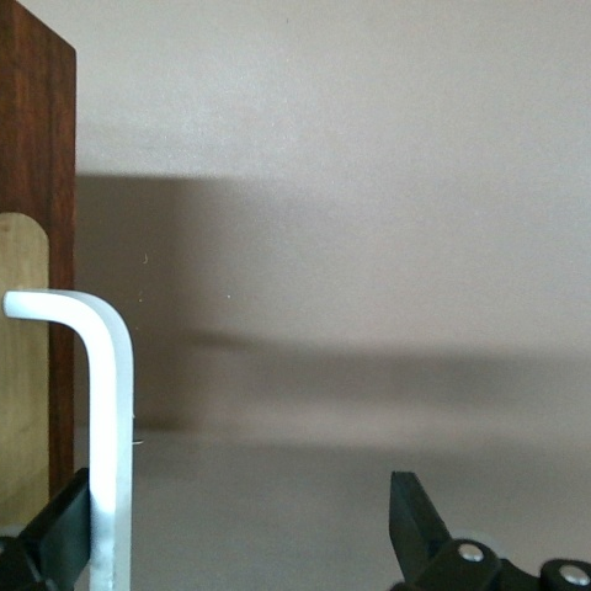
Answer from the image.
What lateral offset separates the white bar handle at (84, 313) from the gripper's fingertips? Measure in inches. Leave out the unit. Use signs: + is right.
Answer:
-1.7
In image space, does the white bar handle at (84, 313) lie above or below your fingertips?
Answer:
above
